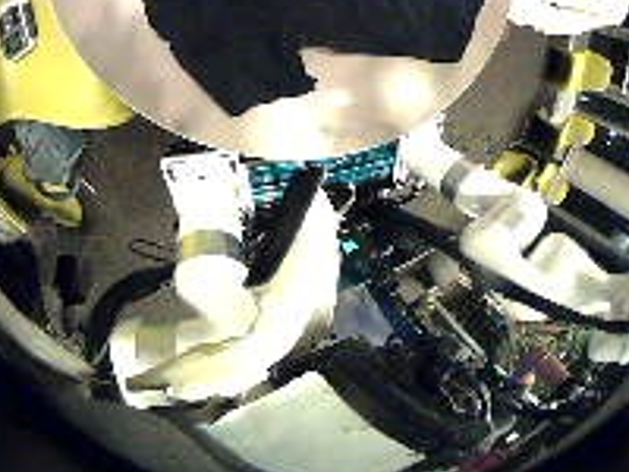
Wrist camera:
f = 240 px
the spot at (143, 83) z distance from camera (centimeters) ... 20
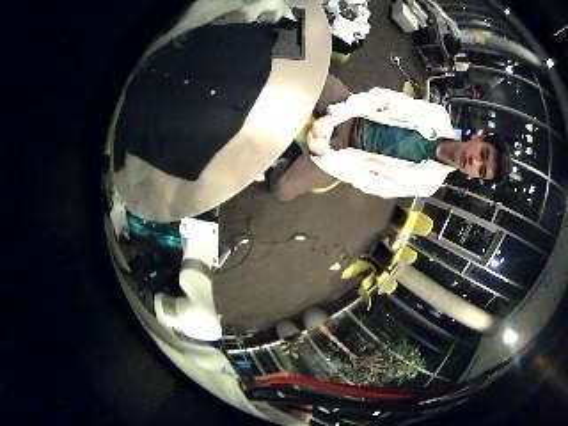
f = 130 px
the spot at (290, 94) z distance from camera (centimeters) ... 29
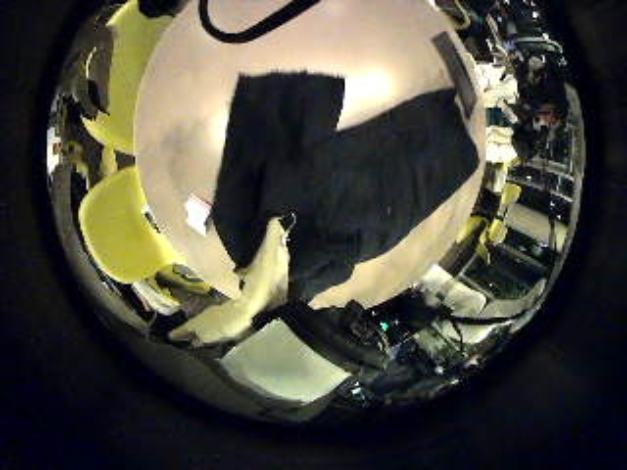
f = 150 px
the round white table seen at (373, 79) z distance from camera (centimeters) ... 20
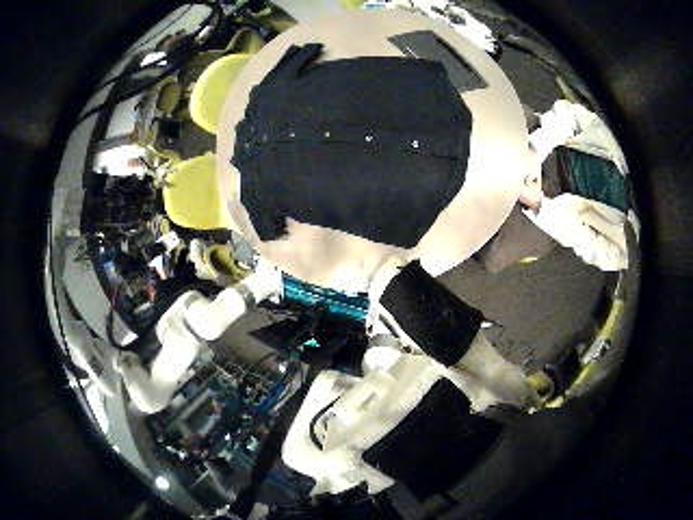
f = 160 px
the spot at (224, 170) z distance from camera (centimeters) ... 45
